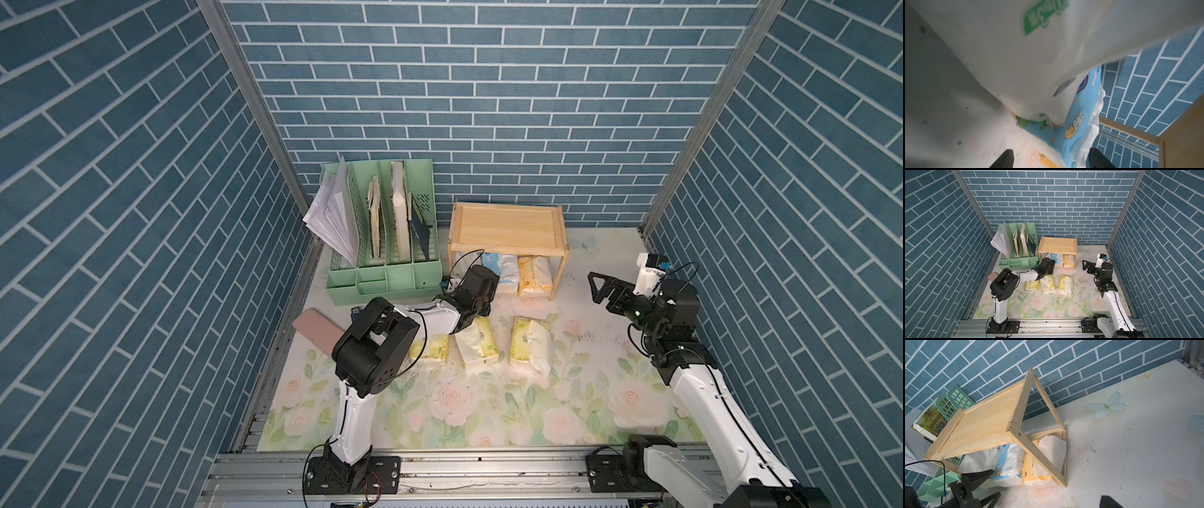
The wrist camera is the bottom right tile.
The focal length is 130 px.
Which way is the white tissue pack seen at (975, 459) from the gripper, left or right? Left.
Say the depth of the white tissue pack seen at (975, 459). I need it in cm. 42.1cm.
